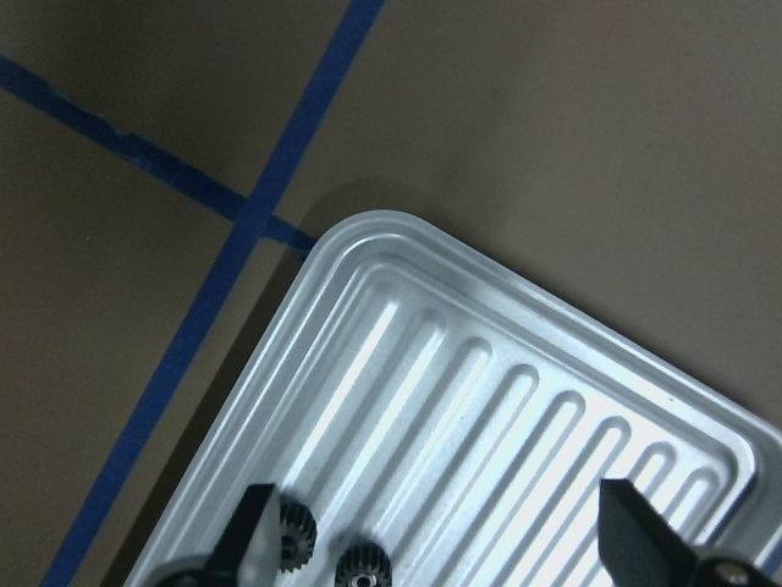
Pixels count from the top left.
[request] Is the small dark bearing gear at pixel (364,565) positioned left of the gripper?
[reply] Yes
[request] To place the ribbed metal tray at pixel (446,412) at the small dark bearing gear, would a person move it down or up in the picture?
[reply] down
